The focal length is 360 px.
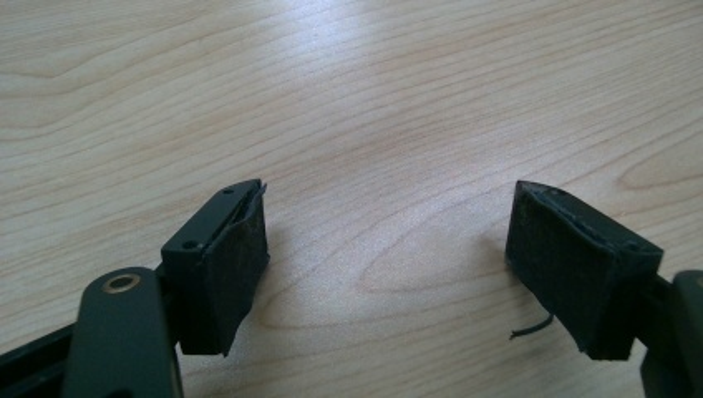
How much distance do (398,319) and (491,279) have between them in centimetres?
2.9

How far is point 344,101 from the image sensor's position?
0.132 m

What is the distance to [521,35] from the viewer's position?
0.484 ft

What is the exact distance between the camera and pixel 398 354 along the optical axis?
94mm

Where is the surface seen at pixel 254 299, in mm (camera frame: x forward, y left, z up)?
(100, 27, -28)

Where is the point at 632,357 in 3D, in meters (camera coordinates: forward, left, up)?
(0.080, -0.063, -0.036)

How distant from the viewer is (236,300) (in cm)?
7.4

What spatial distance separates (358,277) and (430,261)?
0.070 feet

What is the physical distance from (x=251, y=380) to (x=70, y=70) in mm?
138

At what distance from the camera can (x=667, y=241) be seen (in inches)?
4.21

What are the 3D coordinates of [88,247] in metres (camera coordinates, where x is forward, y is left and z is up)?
(0.107, 0.079, -0.015)

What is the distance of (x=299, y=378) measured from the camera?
0.091 meters

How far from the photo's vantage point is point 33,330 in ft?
0.317

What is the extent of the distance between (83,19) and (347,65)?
4.63 inches

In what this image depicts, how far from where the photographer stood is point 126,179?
11.8 centimetres

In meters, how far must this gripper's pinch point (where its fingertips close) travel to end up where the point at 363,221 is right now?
0.006

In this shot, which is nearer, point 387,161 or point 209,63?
point 387,161

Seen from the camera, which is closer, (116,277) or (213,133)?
(116,277)

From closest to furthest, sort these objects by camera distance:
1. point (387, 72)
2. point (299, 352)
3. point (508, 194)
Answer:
point (299, 352), point (508, 194), point (387, 72)

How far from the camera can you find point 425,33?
0.148m

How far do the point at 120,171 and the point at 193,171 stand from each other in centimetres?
2.5

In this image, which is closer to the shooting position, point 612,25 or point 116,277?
point 116,277

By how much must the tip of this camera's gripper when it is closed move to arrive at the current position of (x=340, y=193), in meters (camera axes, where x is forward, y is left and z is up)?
(0.002, 0.013, 0.009)

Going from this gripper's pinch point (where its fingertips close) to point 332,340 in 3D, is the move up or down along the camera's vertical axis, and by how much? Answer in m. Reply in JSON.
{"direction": "down", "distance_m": 0.030}

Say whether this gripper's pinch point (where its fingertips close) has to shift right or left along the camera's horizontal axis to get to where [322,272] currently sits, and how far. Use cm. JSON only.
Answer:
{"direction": "left", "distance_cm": 1.8}

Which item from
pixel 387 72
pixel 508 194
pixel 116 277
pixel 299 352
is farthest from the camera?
pixel 387 72

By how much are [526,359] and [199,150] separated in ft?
0.385
